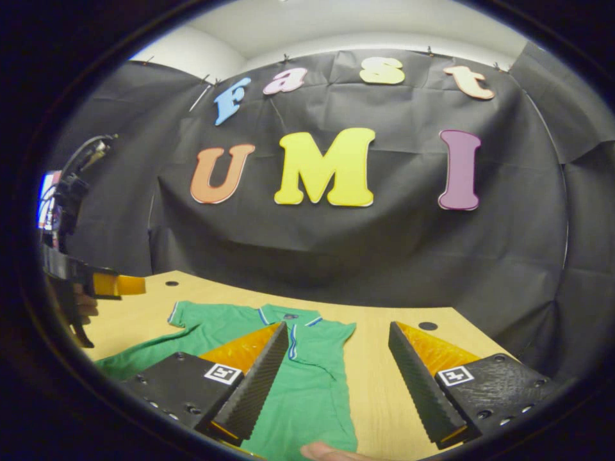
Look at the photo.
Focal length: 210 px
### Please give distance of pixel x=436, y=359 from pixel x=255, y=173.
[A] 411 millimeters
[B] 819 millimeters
[B] 819 millimeters

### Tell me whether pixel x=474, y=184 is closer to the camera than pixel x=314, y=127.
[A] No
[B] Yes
[B] Yes

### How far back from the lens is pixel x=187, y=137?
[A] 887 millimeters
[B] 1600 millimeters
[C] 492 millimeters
[A] 887 millimeters

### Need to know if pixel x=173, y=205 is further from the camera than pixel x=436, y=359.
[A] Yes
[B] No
[A] Yes

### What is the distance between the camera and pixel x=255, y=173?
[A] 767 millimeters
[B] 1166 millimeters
[A] 767 millimeters

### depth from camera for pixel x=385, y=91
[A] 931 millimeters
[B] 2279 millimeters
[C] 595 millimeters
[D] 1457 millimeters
[C] 595 millimeters

